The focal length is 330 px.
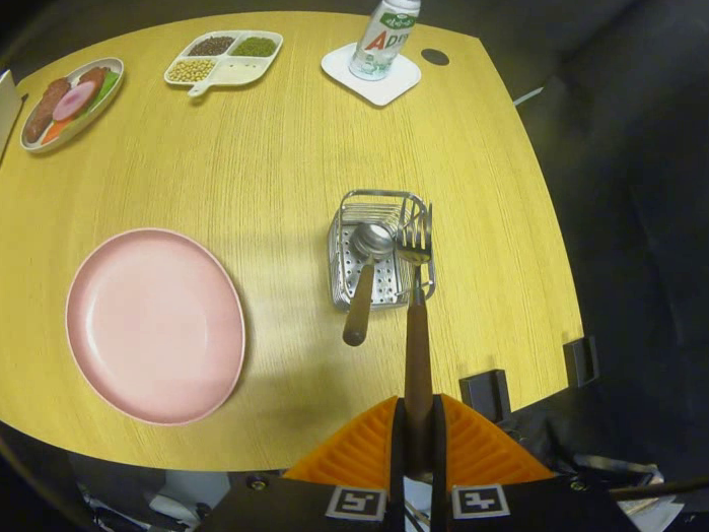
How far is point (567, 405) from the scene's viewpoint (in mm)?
898

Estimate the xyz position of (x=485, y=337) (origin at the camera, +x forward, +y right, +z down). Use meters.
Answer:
(0.363, 0.152, 0.098)

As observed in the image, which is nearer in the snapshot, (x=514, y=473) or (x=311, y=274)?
(x=514, y=473)

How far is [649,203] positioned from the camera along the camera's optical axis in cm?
47.7

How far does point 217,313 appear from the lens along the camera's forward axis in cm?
29.7

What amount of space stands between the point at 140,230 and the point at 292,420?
10.12 inches

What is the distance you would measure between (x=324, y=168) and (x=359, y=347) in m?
0.237

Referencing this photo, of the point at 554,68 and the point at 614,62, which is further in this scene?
the point at 554,68

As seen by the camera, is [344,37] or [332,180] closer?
[332,180]

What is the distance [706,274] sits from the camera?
1.253ft

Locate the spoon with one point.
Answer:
(364, 284)

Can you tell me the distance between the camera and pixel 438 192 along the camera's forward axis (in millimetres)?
405

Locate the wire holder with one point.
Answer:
[379,247]

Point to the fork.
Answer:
(417, 318)

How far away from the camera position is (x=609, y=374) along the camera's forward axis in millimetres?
688

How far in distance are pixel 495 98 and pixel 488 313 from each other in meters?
0.455

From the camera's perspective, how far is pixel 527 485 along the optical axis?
0.058m

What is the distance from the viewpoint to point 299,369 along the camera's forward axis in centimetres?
31.2

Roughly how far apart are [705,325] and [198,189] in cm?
94.8

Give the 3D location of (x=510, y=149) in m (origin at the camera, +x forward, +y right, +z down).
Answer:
(0.466, 0.244, -0.221)
